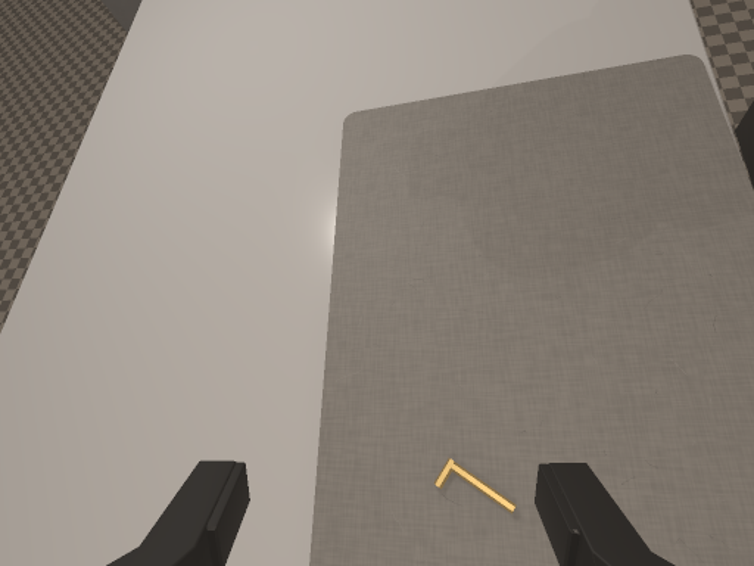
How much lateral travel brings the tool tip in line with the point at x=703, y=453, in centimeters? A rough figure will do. Right 15 cm.
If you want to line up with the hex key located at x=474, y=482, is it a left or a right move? Right.
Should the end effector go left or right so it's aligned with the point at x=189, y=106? Left.
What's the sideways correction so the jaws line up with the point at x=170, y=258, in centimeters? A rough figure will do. Left 18 cm.
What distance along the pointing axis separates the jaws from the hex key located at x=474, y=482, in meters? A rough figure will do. Approximately 0.11 m.
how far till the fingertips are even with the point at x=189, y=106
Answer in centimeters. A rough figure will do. Approximately 38 cm.
